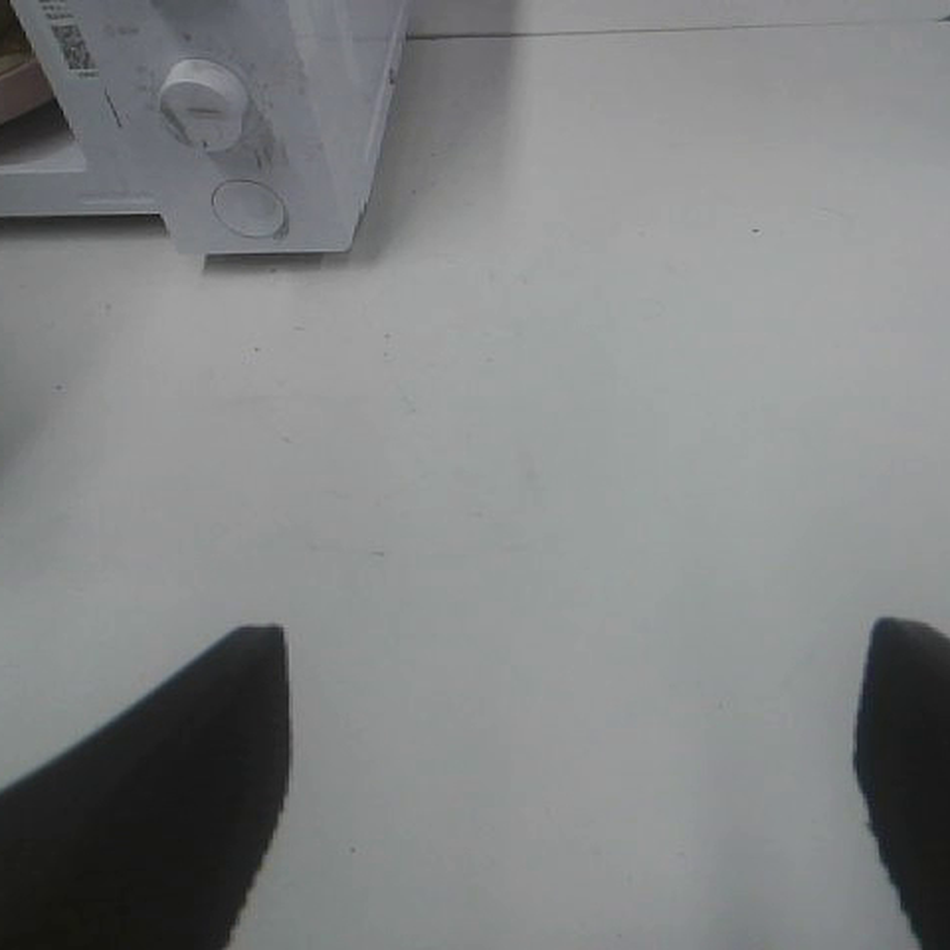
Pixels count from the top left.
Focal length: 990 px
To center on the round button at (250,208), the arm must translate left.
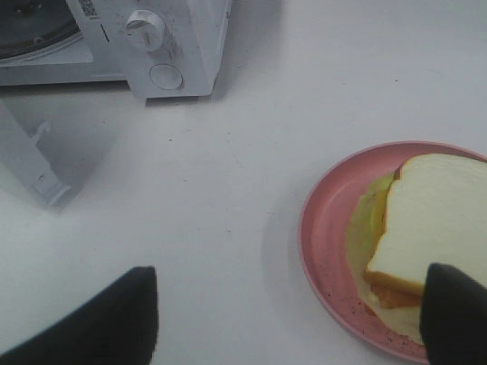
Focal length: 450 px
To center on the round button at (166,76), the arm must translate left.
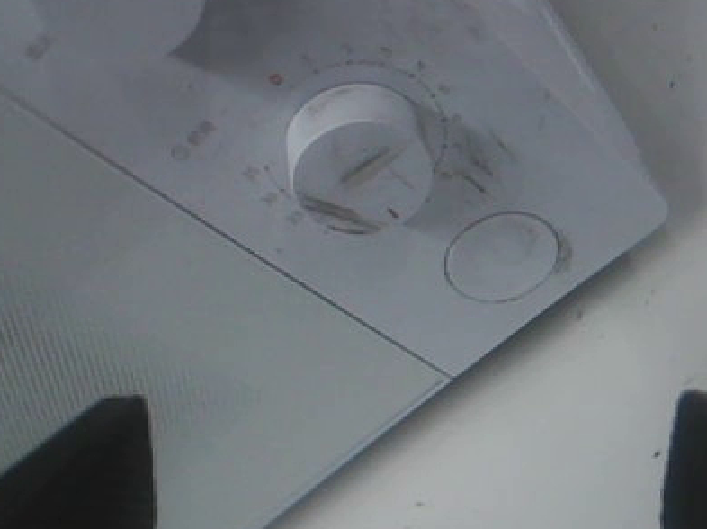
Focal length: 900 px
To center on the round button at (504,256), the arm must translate right.
